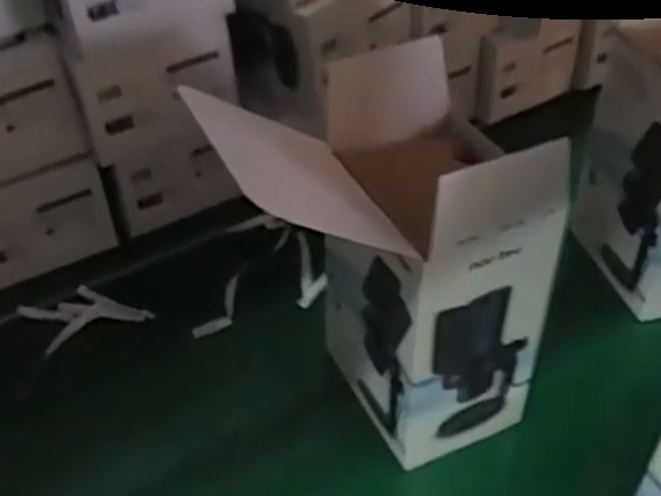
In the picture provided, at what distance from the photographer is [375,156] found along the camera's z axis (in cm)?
63.5

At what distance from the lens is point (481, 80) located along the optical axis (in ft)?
3.486

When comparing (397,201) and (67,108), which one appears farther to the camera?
(67,108)

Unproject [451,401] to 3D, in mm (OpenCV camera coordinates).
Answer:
(96, 121, 650)

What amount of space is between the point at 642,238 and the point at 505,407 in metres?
0.225

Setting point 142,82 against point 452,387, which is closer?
point 452,387

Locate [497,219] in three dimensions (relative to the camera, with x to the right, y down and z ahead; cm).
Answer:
(10.9, -1.8, 53.8)

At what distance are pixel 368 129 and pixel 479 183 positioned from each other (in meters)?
0.140

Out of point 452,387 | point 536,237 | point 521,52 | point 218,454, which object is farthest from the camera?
point 521,52

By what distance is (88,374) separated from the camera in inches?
31.15

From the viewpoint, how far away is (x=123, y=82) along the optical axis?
2.575 ft

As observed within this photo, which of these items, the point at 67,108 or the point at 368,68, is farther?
the point at 67,108

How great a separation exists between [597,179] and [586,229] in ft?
0.226

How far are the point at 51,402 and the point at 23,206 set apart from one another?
8.35 inches

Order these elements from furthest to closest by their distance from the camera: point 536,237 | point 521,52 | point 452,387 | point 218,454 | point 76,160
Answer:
point 521,52
point 76,160
point 218,454
point 452,387
point 536,237

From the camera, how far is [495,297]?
59.7 cm

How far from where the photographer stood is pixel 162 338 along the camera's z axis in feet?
2.686

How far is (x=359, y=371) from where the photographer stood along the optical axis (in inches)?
28.12

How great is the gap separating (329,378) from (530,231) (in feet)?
1.020

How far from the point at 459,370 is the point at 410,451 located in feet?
0.303

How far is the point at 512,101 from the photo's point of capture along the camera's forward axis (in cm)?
107.1

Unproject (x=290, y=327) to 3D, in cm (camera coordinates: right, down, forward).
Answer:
(-4.0, 8.1, 83.5)

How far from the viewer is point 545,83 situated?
1103mm
